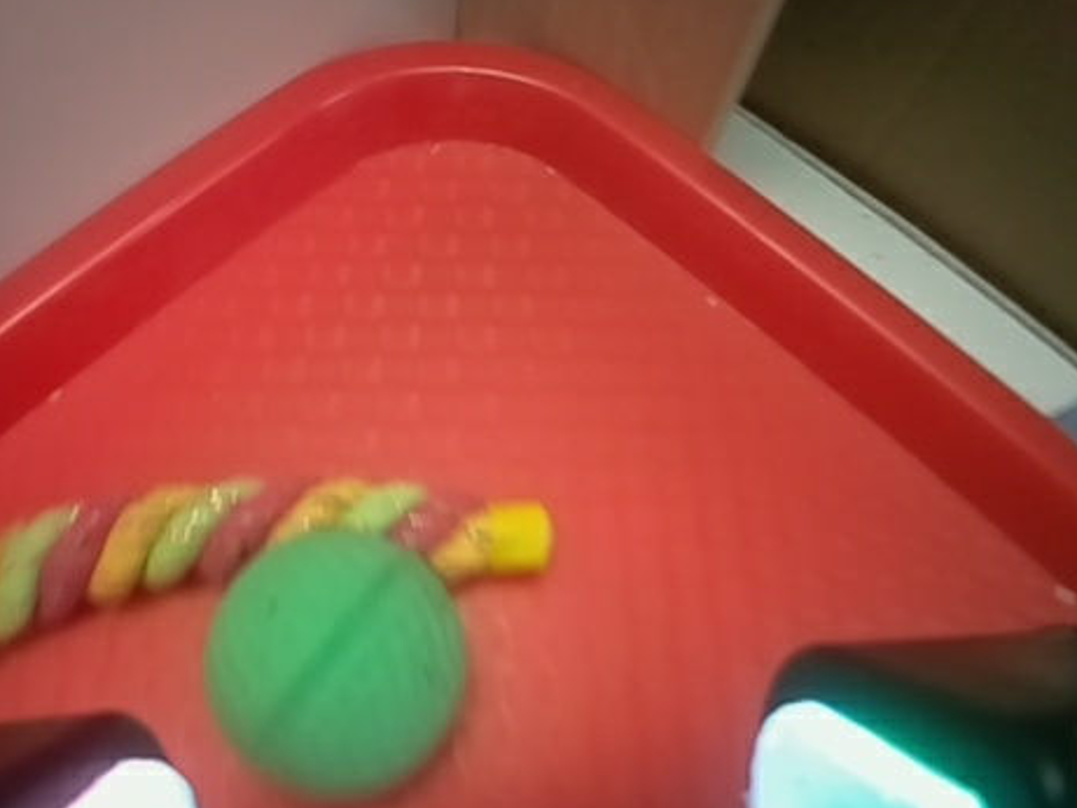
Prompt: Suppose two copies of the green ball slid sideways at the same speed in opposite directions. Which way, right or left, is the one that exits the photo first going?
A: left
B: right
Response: A: left

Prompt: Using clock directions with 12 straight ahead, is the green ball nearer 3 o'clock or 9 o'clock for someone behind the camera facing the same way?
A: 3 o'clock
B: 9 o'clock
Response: B: 9 o'clock

